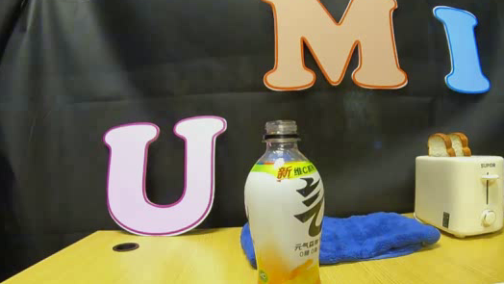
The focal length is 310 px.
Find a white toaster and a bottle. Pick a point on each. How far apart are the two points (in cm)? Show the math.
White toaster: at (458, 181), depth ≈ 47.6 cm
Bottle: at (283, 195), depth ≈ 20.5 cm
Difference across the image ≈ 29.9 cm
Depth difference = 47.6 - 20.5 = 27.1 cm
Total distance = √(difference across the image² + depth difference²) = √(29.9² + 27.1²) = 40.4 cm
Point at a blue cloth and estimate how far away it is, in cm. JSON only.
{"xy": [372, 236], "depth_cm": 47.1}
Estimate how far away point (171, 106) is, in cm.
62.6
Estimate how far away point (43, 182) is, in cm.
60.4
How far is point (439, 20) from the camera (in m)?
0.645
